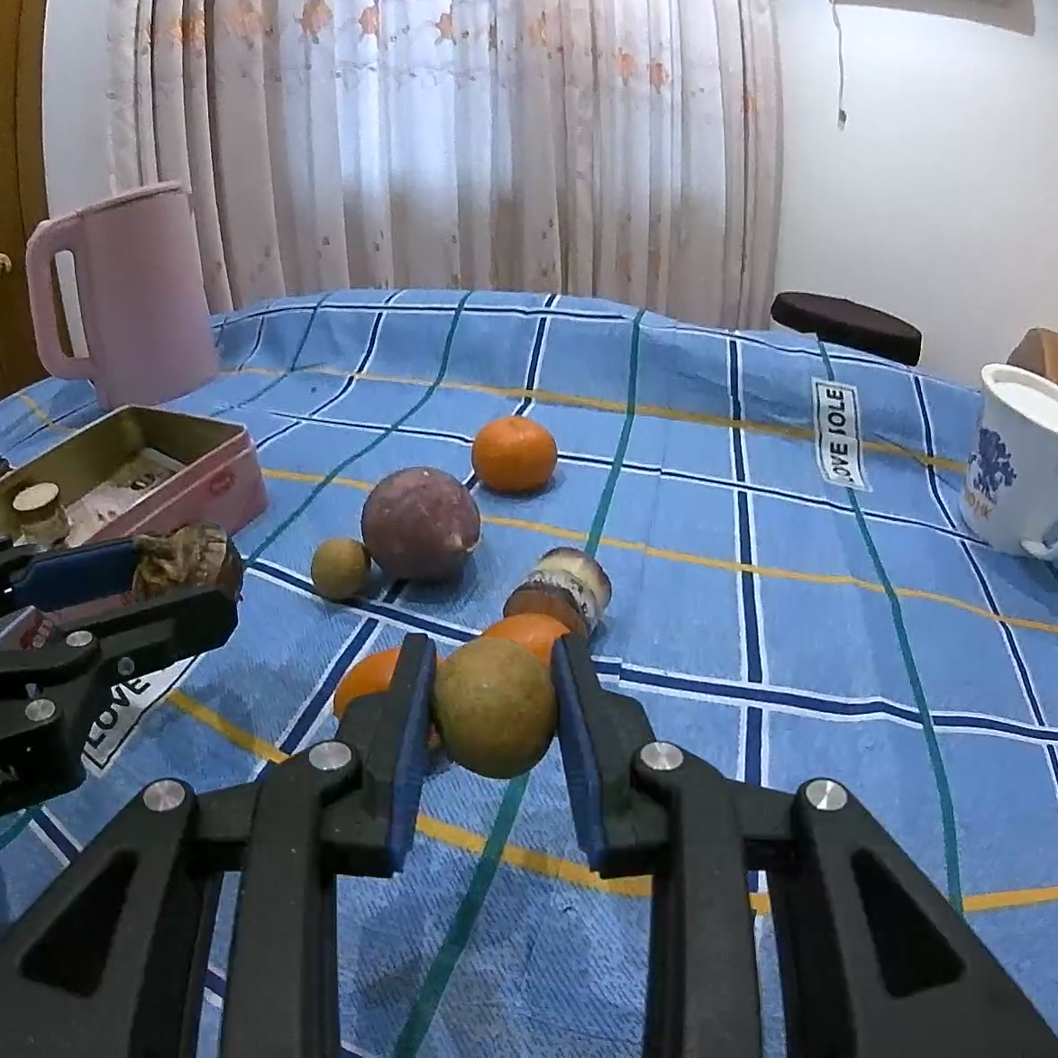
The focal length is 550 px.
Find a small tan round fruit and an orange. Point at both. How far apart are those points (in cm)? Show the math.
Small tan round fruit: pixel (339, 563), depth ≈ 22.6 cm
Orange: pixel (515, 453), depth ≈ 29.5 cm
Gap in the image plane ≈ 9.3 cm
Depth gap = 29.5 − 22.6 = 6.9 cm
Straight-line distance = √(gap in the image plane² + depth gap²) = √(9.3² + 6.9²) = 11.6 cm
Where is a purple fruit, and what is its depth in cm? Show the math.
Location: (419, 515)
Edges: (361, 523), (479, 523)
Apparent span = 479 − 361 = 118 px
Actual span ≈ 4.9 cm
Depth = focal length × actual span / apparent span = 550 × 4.9 / 118 = 22.8 cm
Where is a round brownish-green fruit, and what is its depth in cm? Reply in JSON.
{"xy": [494, 702], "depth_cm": 9.9}
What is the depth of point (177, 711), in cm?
17.6
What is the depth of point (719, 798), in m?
0.066
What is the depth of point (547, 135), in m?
1.229
